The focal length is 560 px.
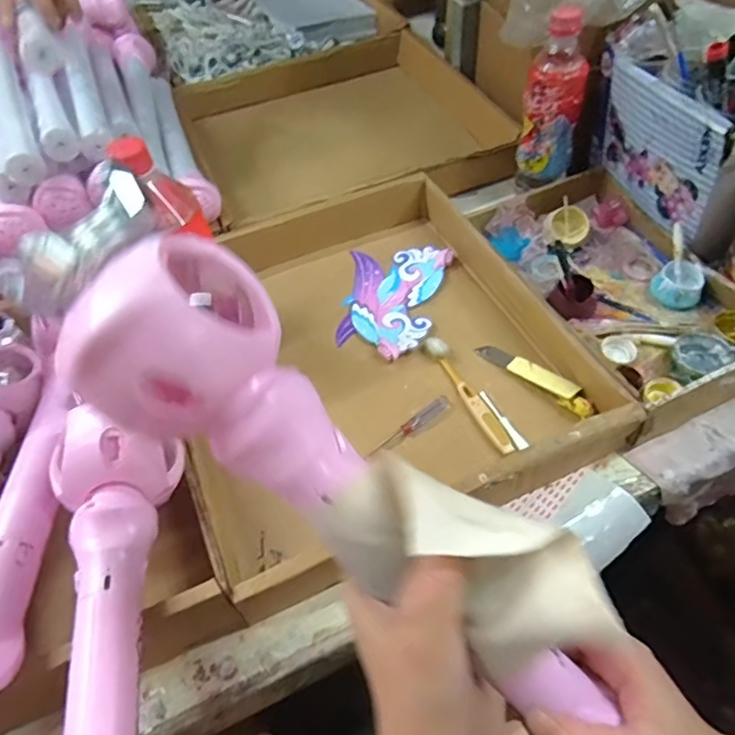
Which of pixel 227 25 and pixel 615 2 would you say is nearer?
pixel 615 2

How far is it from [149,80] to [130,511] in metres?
0.610

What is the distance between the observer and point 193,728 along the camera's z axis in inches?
15.03

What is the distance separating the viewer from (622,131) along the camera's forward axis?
587 mm

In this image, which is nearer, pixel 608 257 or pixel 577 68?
pixel 577 68

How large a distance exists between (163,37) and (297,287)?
0.652 meters

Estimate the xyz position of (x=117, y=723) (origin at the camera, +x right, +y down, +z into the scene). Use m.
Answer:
(-0.135, 0.192, 0.303)

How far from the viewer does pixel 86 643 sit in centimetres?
32.3

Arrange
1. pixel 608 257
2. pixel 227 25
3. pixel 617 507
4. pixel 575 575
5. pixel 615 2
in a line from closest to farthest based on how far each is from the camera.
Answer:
pixel 575 575, pixel 617 507, pixel 615 2, pixel 608 257, pixel 227 25

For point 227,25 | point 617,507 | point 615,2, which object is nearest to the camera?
point 617,507

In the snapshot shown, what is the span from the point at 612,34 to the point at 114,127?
51.9 centimetres

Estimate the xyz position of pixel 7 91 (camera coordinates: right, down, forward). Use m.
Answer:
(-0.369, -0.284, 0.577)

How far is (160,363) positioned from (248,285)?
0.176ft

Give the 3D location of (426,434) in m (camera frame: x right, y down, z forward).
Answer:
(0.052, 0.059, 0.495)

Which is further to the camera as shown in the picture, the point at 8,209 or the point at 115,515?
the point at 8,209

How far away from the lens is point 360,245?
666 mm

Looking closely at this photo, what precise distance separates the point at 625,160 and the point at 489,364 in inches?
11.05

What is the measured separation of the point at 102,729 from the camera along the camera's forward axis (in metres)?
0.298

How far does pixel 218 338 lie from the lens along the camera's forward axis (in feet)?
0.723

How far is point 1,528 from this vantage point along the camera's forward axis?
1.226ft

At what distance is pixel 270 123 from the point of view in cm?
83.7

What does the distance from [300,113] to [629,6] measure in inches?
18.68

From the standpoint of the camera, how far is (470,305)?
603mm
